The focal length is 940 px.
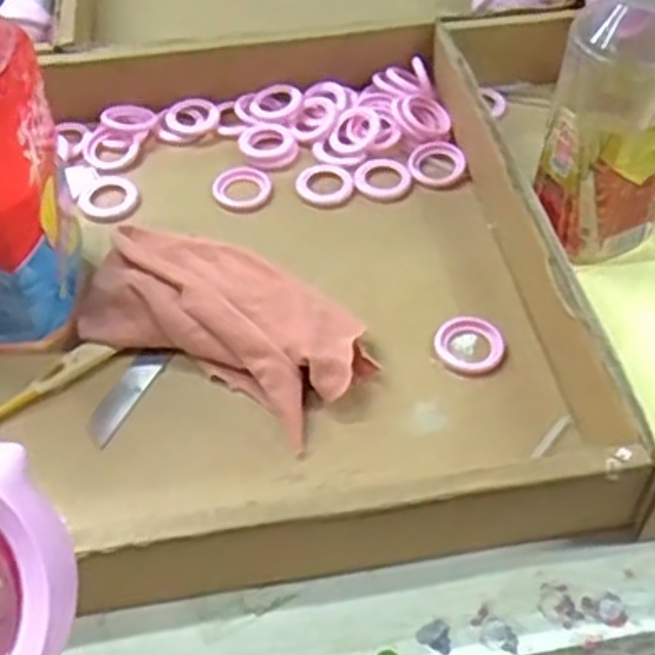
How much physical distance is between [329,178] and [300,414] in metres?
0.187

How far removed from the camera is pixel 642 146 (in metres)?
0.501

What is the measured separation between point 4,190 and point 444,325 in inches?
9.57

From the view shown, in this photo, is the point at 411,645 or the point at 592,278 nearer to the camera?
the point at 411,645

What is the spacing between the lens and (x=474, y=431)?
1.621ft

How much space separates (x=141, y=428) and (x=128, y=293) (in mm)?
73

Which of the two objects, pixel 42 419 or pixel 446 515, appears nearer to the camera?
pixel 446 515

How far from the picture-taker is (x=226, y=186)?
23.92 inches

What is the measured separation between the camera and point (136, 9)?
716 millimetres

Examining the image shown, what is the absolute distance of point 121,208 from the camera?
23.43 inches

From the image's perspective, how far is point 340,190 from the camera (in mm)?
602

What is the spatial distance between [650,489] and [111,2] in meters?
0.549

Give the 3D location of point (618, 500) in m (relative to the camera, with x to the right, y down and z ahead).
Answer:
(0.131, 0.077, 0.432)

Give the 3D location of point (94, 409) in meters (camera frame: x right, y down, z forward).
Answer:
(-0.122, 0.043, 0.500)

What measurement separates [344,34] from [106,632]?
413 millimetres

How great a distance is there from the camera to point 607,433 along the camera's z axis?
471 mm

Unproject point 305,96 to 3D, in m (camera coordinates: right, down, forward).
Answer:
(-0.015, -0.162, 0.651)

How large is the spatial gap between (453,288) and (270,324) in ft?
0.381

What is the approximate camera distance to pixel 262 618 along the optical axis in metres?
0.432

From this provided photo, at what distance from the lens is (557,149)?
53.1 centimetres

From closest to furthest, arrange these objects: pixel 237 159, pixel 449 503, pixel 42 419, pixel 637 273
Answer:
pixel 449 503, pixel 42 419, pixel 637 273, pixel 237 159

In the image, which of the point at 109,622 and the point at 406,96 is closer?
the point at 109,622

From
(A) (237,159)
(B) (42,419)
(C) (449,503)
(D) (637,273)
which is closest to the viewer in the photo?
(C) (449,503)
